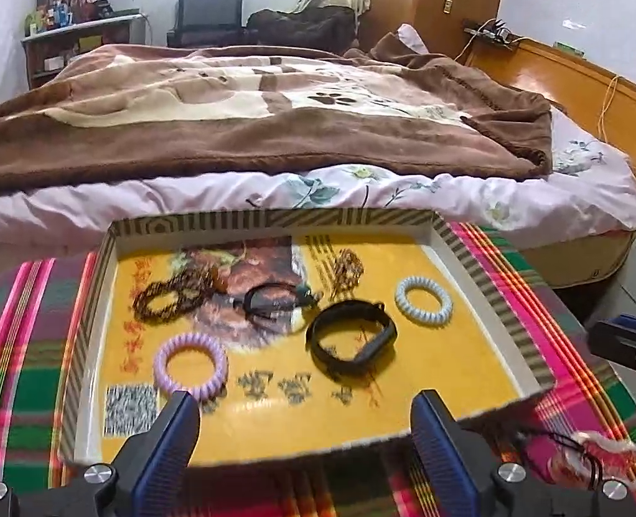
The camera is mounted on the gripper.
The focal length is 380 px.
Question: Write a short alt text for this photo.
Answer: A shallow tray of bracelets and coiled hair ties sits on a striped cloth in front of a bed, with dark gripper fingers in the foreground.

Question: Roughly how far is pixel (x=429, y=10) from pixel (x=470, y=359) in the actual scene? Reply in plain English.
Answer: Pixel (x=429, y=10) and pixel (x=470, y=359) are 2.089m apart.

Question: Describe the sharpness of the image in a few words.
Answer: slightly soft and grainy

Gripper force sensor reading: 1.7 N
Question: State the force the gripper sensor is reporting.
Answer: The gripper force sensor is reporting 1.7 N.

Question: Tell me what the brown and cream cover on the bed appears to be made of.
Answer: soft, plush fabric

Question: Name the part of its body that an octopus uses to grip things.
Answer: An octopus grips things with the suckers on its arms.

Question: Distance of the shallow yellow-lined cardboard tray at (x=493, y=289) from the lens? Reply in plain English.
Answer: Relative to the camera, the shallow yellow-lined cardboard tray at (x=493, y=289) sits at a depth of 0.310m.

